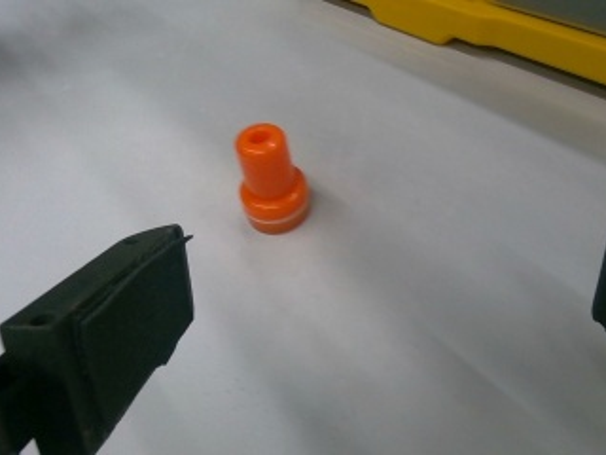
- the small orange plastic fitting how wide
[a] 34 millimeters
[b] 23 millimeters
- [b]
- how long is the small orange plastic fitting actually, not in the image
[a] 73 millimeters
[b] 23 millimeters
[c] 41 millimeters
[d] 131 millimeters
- [c]
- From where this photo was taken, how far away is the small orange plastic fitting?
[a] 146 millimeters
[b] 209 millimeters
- [a]
